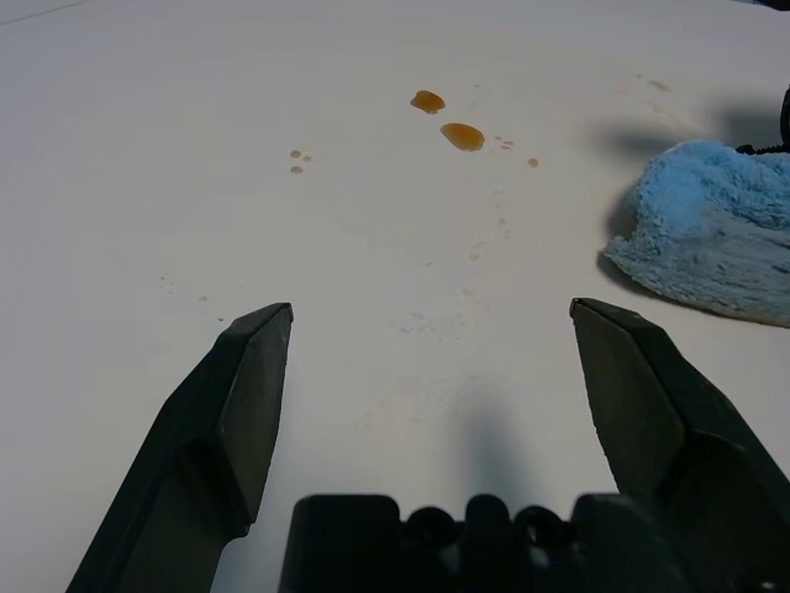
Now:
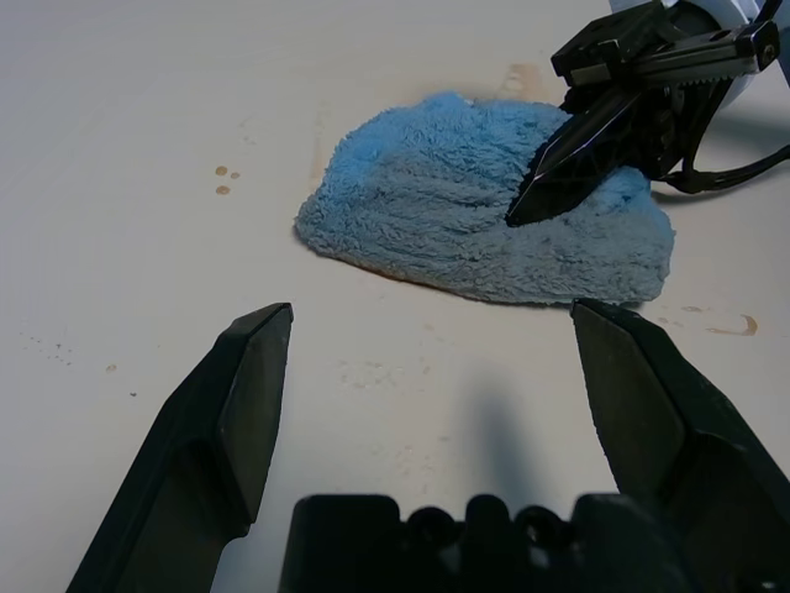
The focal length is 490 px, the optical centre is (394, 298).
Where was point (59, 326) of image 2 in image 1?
[142, 287]
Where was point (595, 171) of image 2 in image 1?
moved
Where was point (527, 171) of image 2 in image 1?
moved
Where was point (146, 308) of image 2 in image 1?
[219, 275]
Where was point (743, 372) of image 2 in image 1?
[787, 368]
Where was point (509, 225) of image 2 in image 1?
moved
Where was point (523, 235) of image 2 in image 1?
moved
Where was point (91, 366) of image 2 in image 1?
[172, 323]
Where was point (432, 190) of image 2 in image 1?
moved
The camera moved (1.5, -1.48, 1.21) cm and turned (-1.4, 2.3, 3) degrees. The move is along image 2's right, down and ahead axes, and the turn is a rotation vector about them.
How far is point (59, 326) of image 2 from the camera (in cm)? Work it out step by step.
Same point in image 1: (142, 287)
Lens distortion: small
Without the rotation = (142, 287) rotated by (1.4, -2.3, -3) degrees = (116, 289)
Disparity in x = 116 - 59 = 57 px
Pixels from centre = 116 - 394 = -278 px
Depth = (focal length * move right - pixels from centre * move ahead) / disparity = (490 * 1.5 - (-278) * 1.21) / 57 = (735 - (-336.38)) / 57 = 1071.38 / 57 = 18.8 cm
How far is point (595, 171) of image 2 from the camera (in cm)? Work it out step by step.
Same point in image 1: it moved, so can't triangulate
Depth ≈ 19.9 cm
